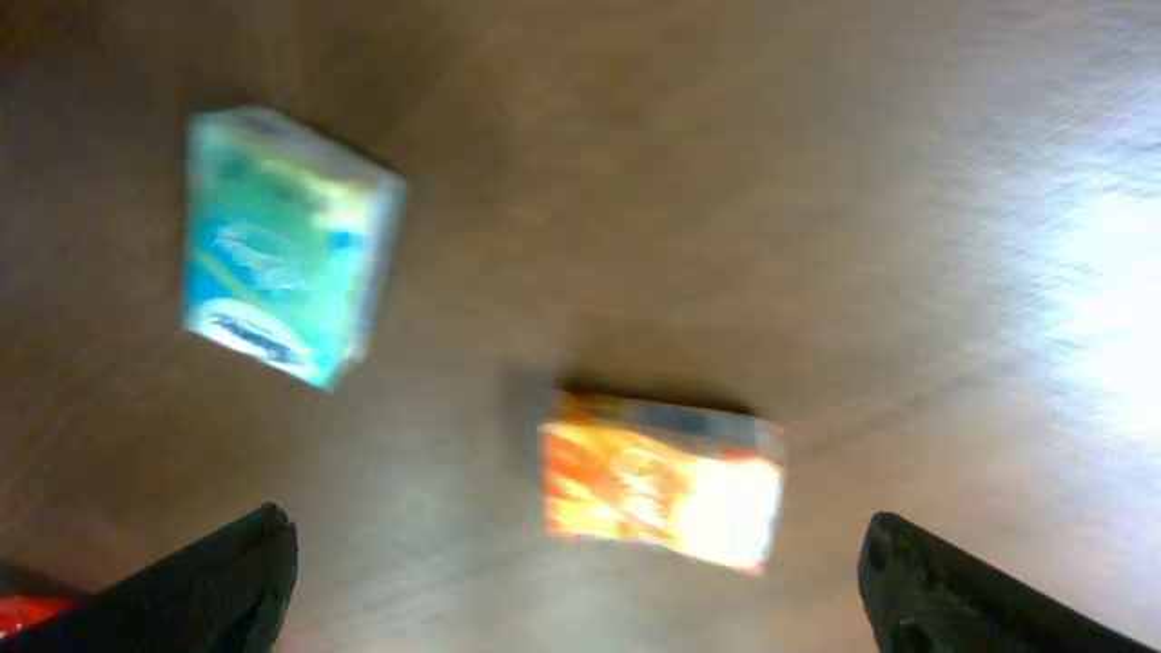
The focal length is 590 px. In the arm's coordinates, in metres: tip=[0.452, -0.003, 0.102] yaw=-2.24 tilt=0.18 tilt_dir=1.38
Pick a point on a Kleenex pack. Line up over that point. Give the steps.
Kleenex pack: pixel (296, 205)
Spot straight below the gripper: (630, 272)
Gap right in the picture ≈ -0.090 m
Gap up in the picture ≈ 0.027 m
Picture right, in the arm's axes = (cos(yaw), sin(yaw)) = (cos(-2.24), sin(-2.24)) = (-0.620, -0.784)
Picture up, in the arm's axes = (-sin(yaw), cos(yaw)) = (0.784, -0.620)
Move = gap right · picture right + gap up · picture up = -0.090 · (-0.620, -0.784) + 0.027 · (0.784, -0.620) = (0.077, 0.054) m
New position = tip + move = (0.452, -0.003) + (0.077, 0.054) = (0.529, 0.051) m
Length of the move = √(0.077² + 0.054²) = 0.094 m
Lined up already (within 0.02 m)? 0.094 ≥ 0.02, so no
